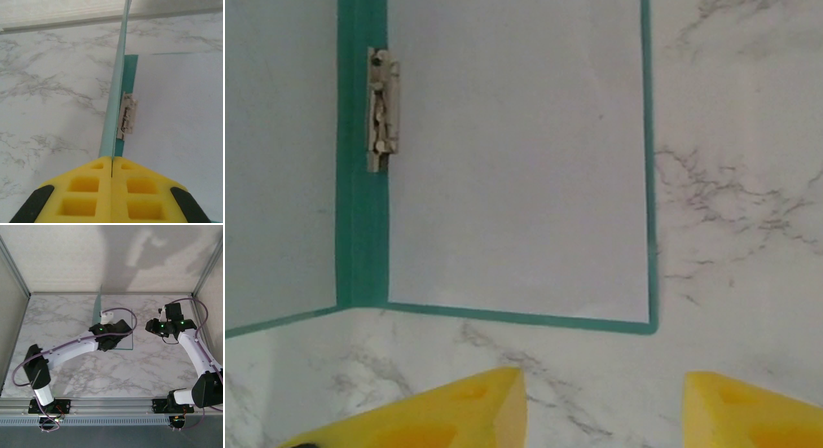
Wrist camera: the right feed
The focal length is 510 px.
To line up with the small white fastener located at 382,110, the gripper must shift left.
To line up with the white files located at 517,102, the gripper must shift left.
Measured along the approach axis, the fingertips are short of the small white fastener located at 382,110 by 30.4 cm.
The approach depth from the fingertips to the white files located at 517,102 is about 25.3 cm.
